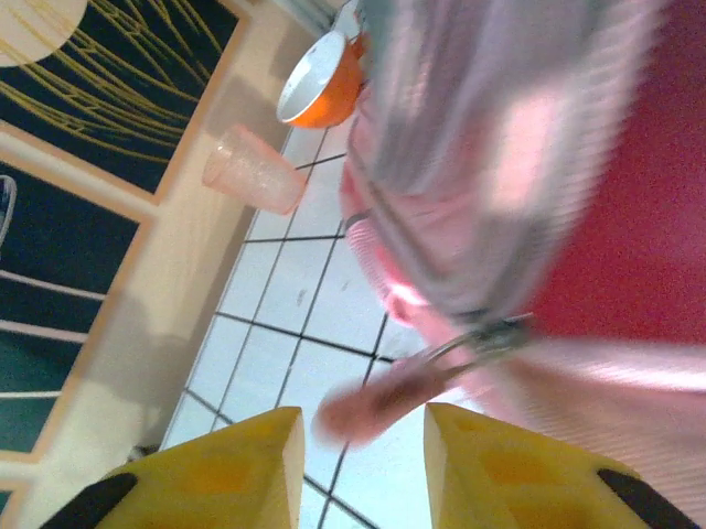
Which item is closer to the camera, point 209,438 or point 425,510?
point 209,438

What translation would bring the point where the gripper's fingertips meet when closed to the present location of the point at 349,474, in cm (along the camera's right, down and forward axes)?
(-0.4, 10.4, 19.9)

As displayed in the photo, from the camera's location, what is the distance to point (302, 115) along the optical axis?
18.16 inches

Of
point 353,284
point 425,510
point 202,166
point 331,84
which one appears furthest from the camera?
point 202,166

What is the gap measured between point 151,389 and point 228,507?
611 millimetres

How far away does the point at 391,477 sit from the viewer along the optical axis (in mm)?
267

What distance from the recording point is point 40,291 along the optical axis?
513 millimetres

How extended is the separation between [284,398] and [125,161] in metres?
0.396

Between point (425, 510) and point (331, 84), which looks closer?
point (425, 510)

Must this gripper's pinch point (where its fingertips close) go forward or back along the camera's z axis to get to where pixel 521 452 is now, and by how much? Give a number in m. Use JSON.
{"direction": "back", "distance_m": 0.023}

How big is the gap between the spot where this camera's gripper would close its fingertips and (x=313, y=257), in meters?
0.348

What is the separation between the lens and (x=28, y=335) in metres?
0.507

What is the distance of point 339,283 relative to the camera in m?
0.385

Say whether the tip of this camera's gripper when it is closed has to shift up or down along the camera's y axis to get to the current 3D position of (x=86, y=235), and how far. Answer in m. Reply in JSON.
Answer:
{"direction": "up", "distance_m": 0.077}

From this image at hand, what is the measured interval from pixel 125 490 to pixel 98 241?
574 mm

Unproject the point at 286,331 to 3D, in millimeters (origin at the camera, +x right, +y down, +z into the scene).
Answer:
(-64, 60, 421)

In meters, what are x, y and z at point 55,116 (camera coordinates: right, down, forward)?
(-0.358, -0.184, 0.520)

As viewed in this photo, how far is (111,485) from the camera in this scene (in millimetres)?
62

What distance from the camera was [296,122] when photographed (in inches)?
18.82

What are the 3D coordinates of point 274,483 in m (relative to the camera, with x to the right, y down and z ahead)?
(-0.013, 0.035, 0.070)

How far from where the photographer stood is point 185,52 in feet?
2.007

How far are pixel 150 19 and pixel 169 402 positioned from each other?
0.526m

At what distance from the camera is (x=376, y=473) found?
0.276 m

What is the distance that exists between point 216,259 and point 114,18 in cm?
33.8

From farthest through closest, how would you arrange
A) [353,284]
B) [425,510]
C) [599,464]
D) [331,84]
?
[331,84] → [353,284] → [425,510] → [599,464]

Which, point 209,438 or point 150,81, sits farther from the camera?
point 150,81

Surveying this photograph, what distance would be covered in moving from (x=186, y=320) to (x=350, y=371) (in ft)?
1.217
